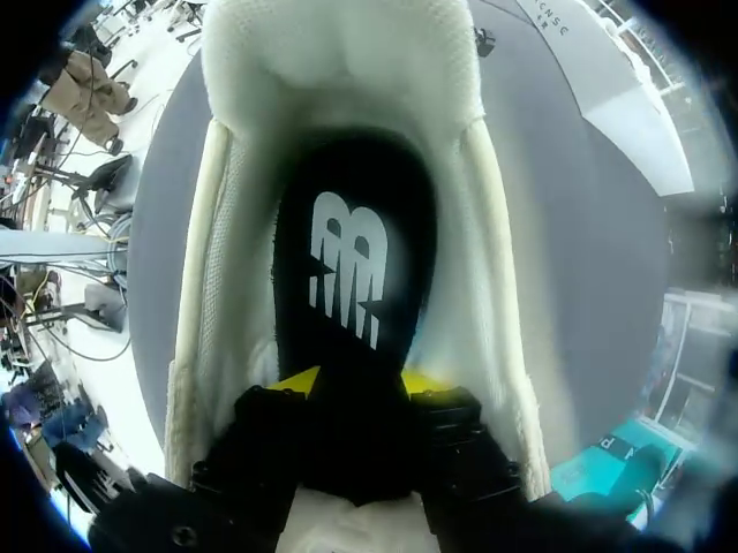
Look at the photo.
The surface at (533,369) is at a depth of 136 mm.
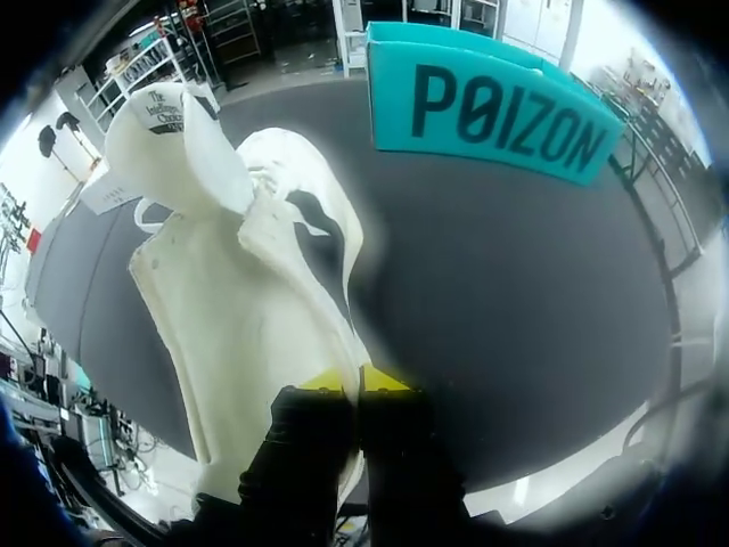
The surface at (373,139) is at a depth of 283 mm.
